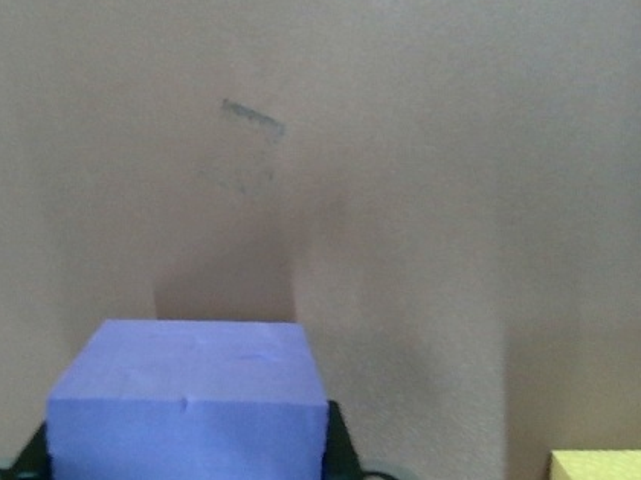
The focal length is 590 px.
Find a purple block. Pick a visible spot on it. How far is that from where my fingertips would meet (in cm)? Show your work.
Where the fingertips would meet: pixel (196, 449), depth ≈ 16.4 cm
Purple block: pixel (186, 425), depth ≈ 12.3 cm
Forward = object depth - fingertip depth = 12.3 - 16.4 = -4.1 cm
Right of the fingertips ≈ 0.1 cm
Down from the fingertips ≈ -2.1 cm
Distance = sqrt(forward^2 + right^2 + down^2) = sqrt((-4.1)^2 + 0.1^2 + (-2.1)^2) = 4.6 cm
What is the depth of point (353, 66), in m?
0.167
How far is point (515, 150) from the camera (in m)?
0.167
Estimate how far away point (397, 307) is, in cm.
17.9
